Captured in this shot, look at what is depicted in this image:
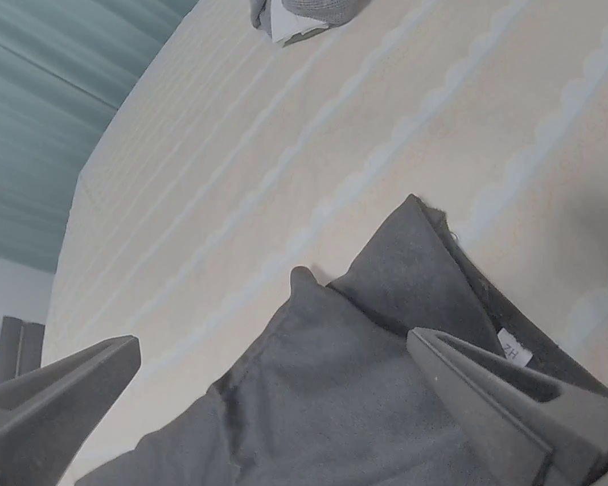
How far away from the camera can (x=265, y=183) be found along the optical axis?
268mm

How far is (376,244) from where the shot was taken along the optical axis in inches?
6.56

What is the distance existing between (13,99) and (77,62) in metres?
0.424

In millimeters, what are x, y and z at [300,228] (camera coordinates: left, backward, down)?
(2, -228, -11)

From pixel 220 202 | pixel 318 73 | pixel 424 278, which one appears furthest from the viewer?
pixel 220 202

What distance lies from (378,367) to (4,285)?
2.642 meters

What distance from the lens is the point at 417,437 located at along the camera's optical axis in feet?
0.424

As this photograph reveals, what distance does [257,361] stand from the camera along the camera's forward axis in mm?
203

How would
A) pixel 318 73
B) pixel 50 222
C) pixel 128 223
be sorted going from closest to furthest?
pixel 318 73 → pixel 128 223 → pixel 50 222

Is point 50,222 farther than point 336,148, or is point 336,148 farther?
point 50,222

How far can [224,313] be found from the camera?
0.833 ft

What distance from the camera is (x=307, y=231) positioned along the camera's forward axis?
0.224 meters

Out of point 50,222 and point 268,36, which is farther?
point 50,222

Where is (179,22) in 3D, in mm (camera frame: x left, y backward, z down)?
(567, -1050, -1014)

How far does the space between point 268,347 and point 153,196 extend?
0.343 metres

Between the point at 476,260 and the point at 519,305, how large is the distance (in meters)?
0.032

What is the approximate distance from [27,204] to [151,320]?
6.341 feet

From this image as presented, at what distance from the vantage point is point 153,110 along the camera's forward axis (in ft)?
2.004

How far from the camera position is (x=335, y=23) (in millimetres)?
257

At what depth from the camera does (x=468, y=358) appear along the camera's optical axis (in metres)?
0.075

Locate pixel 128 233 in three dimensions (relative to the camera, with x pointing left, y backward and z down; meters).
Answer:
(0.300, -0.457, -0.009)

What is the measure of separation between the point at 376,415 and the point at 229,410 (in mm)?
110
